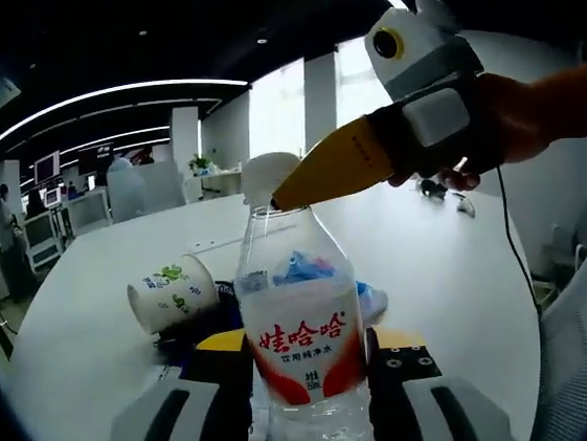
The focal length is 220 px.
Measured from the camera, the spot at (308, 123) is 314.1cm away.
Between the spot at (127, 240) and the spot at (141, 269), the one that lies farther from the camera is the spot at (127, 240).
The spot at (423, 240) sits 43.7cm from the camera.
